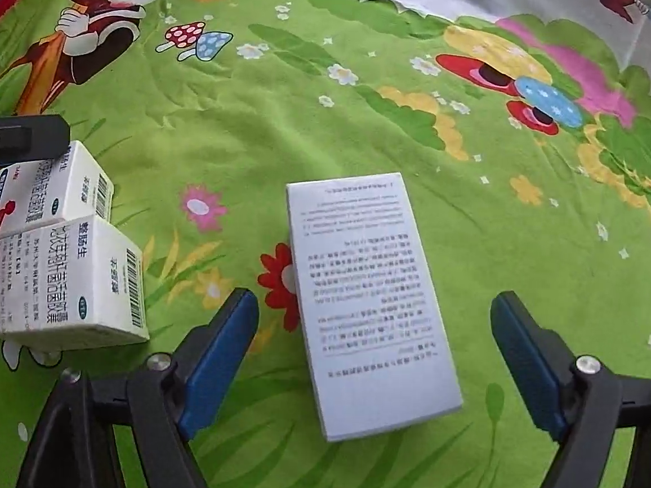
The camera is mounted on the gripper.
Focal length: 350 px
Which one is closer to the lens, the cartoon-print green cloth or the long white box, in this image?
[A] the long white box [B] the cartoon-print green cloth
A
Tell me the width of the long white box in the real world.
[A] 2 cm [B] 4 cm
B
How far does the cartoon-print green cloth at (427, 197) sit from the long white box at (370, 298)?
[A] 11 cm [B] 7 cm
B
